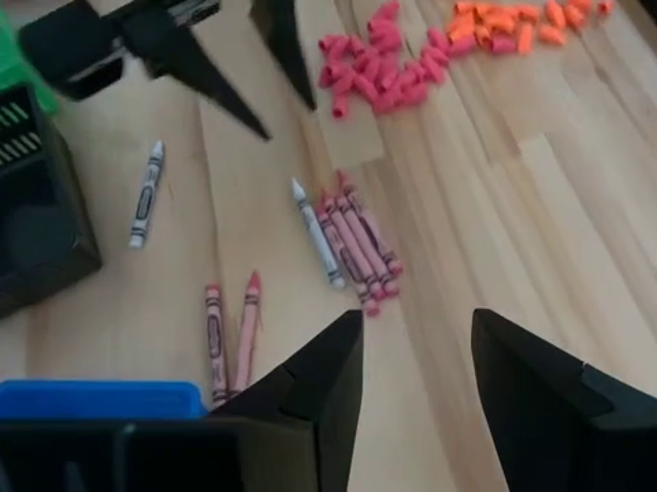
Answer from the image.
**To set a sponge in the same half of the image as the black basket at (22, 252), should the robot put it in the right or left half?
(1) right
(2) left**
(2)

**If I push the blue basket at (22, 398) from its right side, will it move toward the centre or away from the centre of the photo?
(1) toward the centre
(2) away from the centre**
(2)

**Suppose the blue basket at (22, 398) moved straight down the image without any sideways drift. Would it end up in the right half of the frame?
(1) yes
(2) no**
(2)

